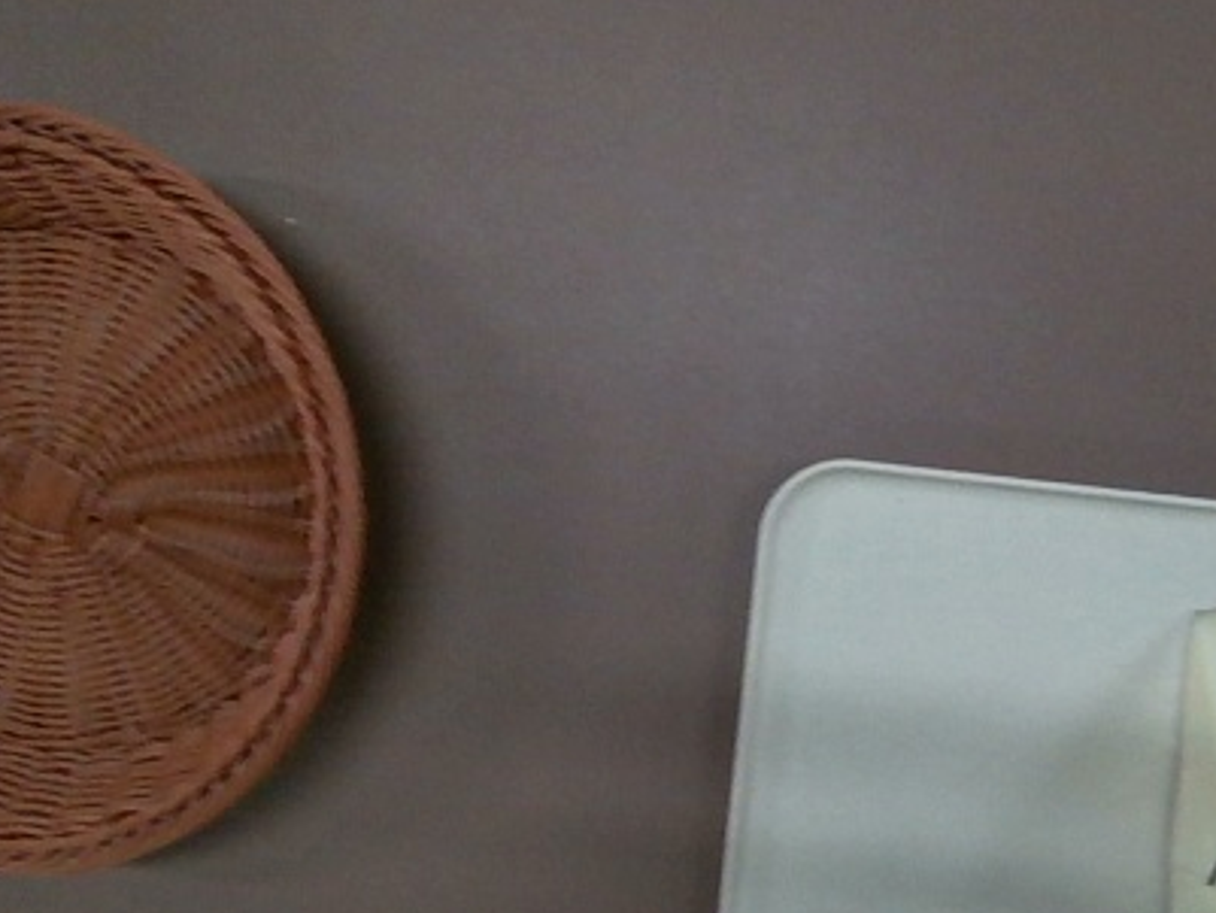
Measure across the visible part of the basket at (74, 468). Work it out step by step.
True span: about 28.4 cm
Opposite edges: (75, 116), (75, 869)
Span in the image = 869 - 116 = 753 px
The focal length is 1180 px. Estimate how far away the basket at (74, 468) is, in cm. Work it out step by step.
Distance from the camera = focal length * true span / span in the image = 1180 * 28.4 / 753 = 44.5 cm
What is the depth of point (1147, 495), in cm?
46.6
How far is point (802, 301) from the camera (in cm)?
47.2
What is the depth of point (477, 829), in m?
0.502
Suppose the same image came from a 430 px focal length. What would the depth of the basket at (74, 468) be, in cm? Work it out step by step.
Distance from the camera = focal length * true span / span in the image = 430 * 28.4 / 753 = 16.2 cm
